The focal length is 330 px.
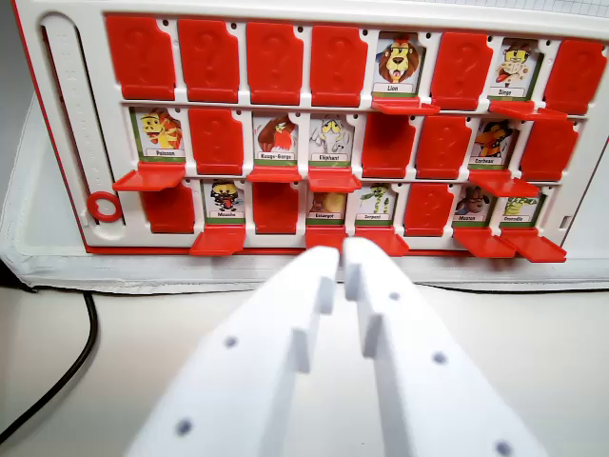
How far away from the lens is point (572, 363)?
0.699 feet

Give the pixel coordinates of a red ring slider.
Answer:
(104, 206)

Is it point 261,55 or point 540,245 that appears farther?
point 540,245

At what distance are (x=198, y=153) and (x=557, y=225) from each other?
0.226m

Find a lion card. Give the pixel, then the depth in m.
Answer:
[397,64], 0.170 m

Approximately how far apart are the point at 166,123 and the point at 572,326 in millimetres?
289

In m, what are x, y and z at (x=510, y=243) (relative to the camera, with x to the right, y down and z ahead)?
(0.127, 0.017, 0.205)

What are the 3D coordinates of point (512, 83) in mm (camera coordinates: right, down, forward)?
(111, -72, 178)

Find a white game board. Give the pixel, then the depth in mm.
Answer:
(95, 125), 170 mm

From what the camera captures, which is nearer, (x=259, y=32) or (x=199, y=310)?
(x=259, y=32)

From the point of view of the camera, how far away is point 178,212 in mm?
196

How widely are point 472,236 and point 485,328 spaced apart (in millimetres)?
65

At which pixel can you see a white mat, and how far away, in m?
(28, 228), 0.216 m

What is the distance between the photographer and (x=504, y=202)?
0.208 m

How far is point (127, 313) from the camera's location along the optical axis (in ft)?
0.690

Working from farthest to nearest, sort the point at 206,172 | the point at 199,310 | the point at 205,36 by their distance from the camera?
1. the point at 199,310
2. the point at 206,172
3. the point at 205,36

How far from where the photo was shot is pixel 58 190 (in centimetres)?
22.8

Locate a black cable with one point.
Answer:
[60,384]

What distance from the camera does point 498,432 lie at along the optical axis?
0.150ft

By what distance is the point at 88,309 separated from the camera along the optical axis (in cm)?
21.0

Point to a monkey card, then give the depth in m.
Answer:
(515,72), 0.176 m

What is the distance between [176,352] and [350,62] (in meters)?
0.192

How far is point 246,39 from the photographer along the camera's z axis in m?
0.156
